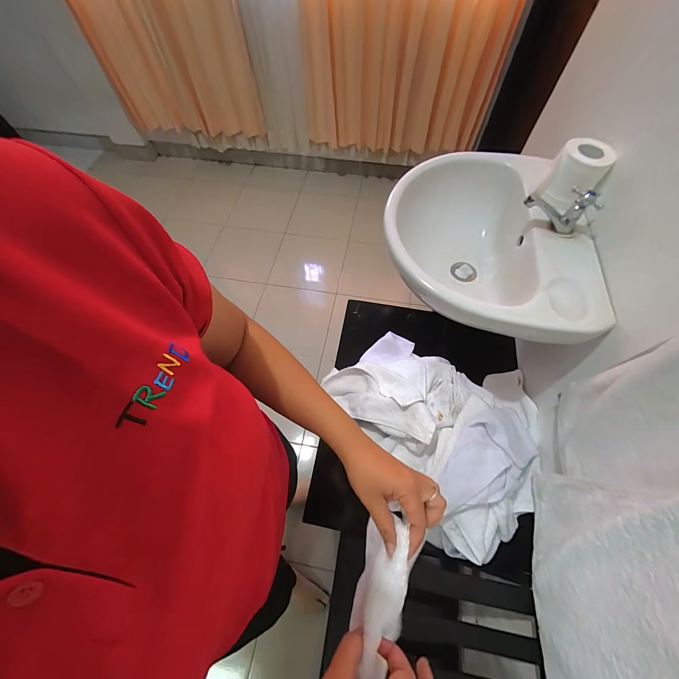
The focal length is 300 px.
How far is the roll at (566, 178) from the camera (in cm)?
60.5
